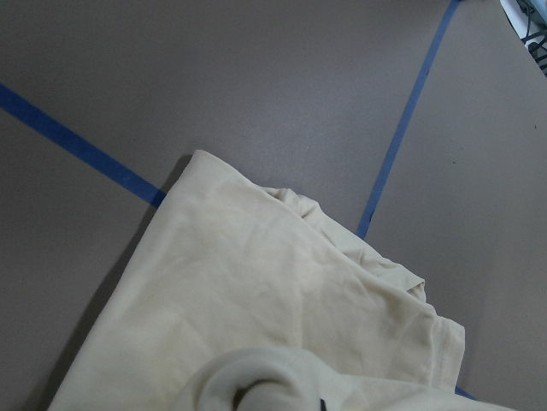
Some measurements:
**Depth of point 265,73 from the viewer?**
The distance from the camera to point 265,73 is 0.273 meters.

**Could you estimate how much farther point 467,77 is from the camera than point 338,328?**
Compared with point 338,328, point 467,77 is farther from the lens by 0.124 meters.

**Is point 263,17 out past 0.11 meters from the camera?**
Yes.

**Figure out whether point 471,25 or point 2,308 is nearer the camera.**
Of the two, point 2,308 and point 471,25, the one nearest the camera is point 2,308.

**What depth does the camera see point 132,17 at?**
The photo places point 132,17 at a depth of 0.228 meters.

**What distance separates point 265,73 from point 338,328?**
The distance of point 265,73 from point 338,328 is about 0.183 meters.

